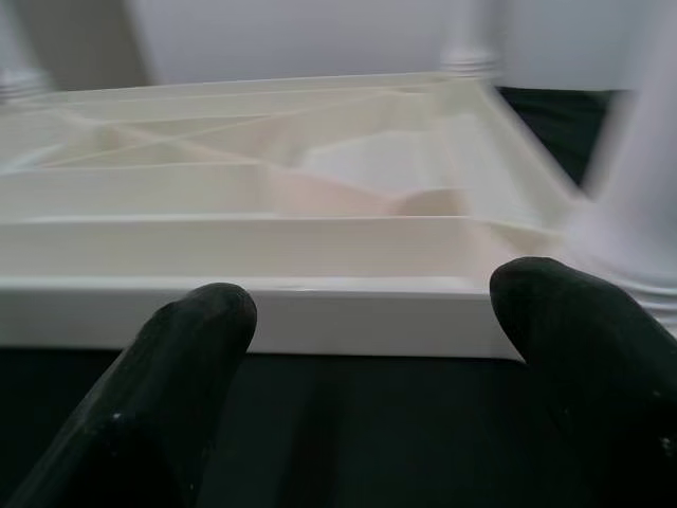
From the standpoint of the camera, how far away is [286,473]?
12.9cm

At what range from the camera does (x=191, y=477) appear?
64mm

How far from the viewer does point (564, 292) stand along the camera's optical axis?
0.077 meters

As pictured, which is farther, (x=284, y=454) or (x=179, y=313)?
(x=284, y=454)

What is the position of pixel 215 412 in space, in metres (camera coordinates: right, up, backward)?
(-0.021, -0.028, -0.073)

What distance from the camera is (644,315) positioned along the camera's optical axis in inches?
2.71

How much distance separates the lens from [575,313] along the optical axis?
0.073m

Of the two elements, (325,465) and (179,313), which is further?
(325,465)

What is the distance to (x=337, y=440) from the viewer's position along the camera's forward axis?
0.138 metres

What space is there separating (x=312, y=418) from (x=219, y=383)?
7.7cm

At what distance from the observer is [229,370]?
0.080 metres

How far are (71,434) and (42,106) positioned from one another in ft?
1.514

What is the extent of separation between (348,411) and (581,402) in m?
0.093

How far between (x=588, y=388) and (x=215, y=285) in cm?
7.2

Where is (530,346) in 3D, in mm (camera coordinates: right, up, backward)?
(37, -19, -82)

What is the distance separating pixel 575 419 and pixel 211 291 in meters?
0.069

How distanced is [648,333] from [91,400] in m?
0.081

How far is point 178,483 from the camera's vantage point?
61 mm

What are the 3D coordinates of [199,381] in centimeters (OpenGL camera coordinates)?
(-2.2, -2.1, -6.9)

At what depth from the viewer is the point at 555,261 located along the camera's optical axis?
8.9 centimetres
